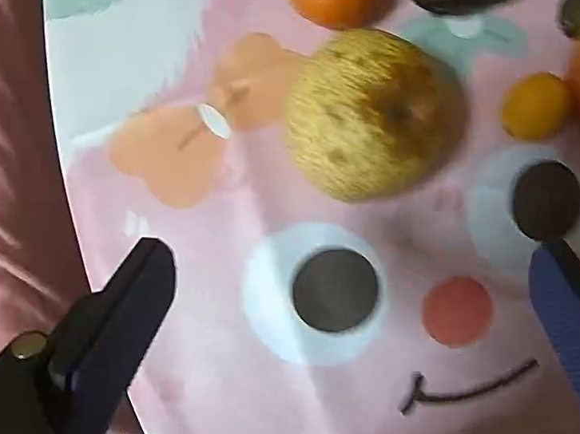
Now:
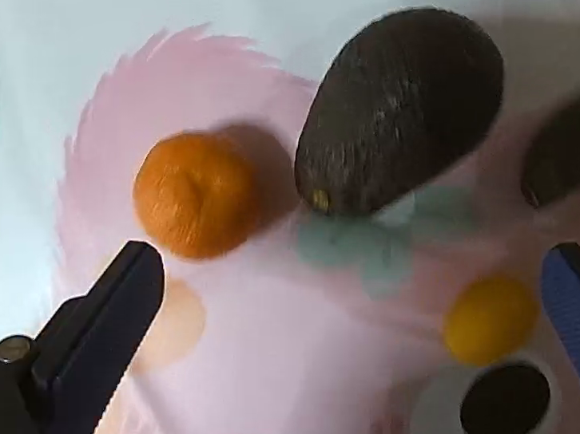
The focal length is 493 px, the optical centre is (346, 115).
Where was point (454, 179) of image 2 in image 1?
[510, 15]
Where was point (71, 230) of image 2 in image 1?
[215, 18]
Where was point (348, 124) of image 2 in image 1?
out of view
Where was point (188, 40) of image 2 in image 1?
out of view
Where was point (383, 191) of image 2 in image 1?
out of view
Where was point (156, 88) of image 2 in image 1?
out of view
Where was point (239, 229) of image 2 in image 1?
out of view
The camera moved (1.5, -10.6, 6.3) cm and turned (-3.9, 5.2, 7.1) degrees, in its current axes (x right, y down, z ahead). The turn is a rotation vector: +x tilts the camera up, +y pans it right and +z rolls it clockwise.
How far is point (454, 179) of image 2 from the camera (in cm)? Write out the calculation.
In image 1: (510, 15)
Lens distortion: too large to triangulate
Depth by eye ~ 19.1 cm
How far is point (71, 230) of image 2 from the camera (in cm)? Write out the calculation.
In image 1: (215, 18)
Lens distortion: too large to triangulate
Depth by eye ~ 17.6 cm
